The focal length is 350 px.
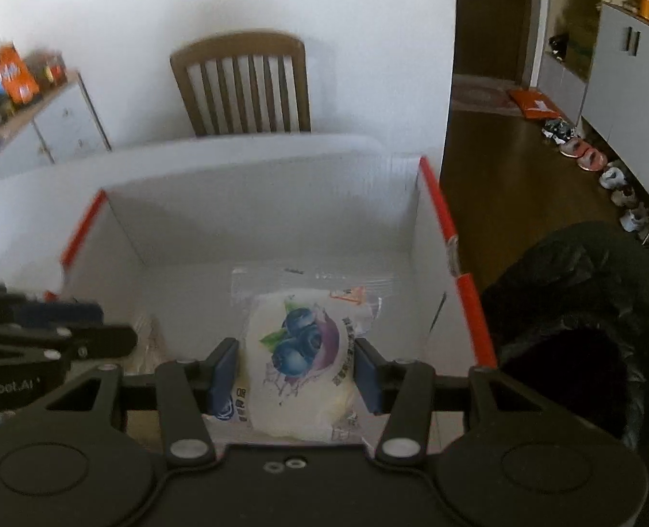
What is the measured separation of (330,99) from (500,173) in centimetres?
103.0

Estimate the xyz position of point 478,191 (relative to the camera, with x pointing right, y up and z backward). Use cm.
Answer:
(71.4, 32.7, -153.1)

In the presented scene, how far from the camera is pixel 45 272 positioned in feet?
1.15

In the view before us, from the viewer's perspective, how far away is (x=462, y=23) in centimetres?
202.3

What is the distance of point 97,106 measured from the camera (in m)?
1.05

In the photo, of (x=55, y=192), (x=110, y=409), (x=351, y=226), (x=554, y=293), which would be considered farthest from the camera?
(x=55, y=192)

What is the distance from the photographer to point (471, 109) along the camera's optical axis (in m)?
2.05

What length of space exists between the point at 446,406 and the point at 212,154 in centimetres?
46.7

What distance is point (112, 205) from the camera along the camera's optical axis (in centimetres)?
27.8

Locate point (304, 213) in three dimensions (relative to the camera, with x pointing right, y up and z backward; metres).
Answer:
(-0.016, 0.042, -0.297)

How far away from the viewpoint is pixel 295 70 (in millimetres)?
890

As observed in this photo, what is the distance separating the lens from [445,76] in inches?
39.00

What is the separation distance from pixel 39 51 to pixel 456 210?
5.932 ft

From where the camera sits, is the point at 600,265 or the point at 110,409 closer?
the point at 110,409

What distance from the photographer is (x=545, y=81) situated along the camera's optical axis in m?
2.03

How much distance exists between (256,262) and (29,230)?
1.295 ft

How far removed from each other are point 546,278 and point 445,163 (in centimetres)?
142.2

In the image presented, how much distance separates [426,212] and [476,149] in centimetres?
179.2

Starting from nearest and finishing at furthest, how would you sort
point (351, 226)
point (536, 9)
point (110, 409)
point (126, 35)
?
point (110, 409)
point (351, 226)
point (126, 35)
point (536, 9)

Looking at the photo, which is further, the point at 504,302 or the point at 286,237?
the point at 504,302

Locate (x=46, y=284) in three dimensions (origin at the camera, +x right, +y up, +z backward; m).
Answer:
(-0.334, -0.026, -0.338)

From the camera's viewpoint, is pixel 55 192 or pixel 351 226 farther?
pixel 55 192

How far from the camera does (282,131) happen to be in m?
1.09
